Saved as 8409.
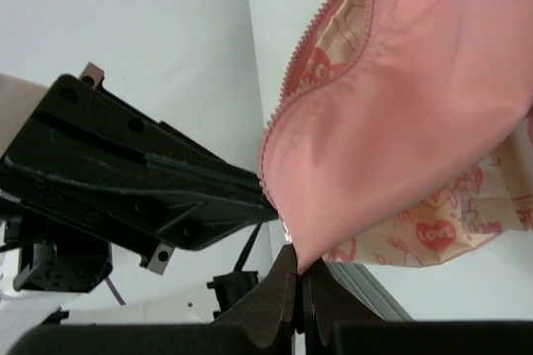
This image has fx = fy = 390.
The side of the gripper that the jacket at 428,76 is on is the right.
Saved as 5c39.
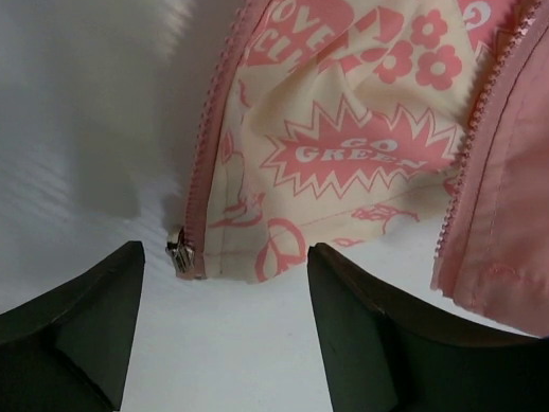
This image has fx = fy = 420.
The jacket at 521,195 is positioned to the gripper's right.
